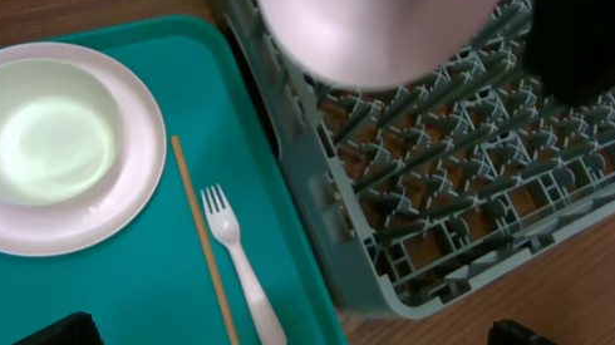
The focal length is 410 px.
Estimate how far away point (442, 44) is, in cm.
21.8
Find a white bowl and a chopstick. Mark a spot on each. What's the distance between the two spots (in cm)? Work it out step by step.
White bowl: at (37, 122), depth ≈ 35.1 cm
Chopstick: at (176, 141), depth ≈ 37.9 cm
Offset across the image ≈ 11.4 cm
Depth offset = 37.9 - 35.1 = 2.8 cm
Straight-line distance = √(offset across the image² + depth offset²) = √(11.4² + 2.8²) = 11.7 cm
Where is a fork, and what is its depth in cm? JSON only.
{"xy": [221, 216], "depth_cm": 37.0}
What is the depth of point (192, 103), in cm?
39.5
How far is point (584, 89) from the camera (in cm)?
13.3
